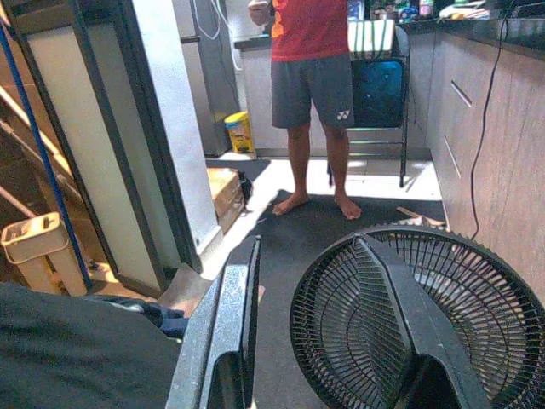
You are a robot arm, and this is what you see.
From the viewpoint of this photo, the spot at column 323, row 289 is 0.51m away.
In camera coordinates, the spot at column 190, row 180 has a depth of 1.16m.
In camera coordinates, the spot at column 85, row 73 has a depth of 0.88m.
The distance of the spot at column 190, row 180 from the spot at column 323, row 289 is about 0.76m.
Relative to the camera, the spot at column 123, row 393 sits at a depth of 0.20m.
